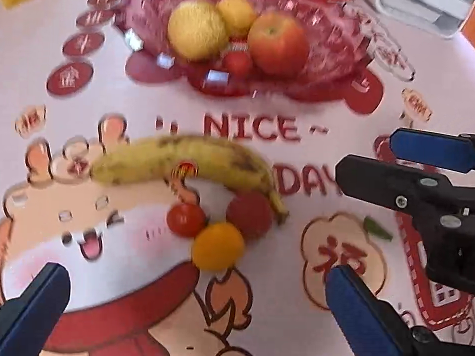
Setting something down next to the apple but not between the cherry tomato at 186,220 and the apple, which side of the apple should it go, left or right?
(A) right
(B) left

A

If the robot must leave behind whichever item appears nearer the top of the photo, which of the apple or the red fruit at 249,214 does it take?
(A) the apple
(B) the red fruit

B

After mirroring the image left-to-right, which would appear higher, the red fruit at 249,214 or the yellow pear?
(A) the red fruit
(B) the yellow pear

B

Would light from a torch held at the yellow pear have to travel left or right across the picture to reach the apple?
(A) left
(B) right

B

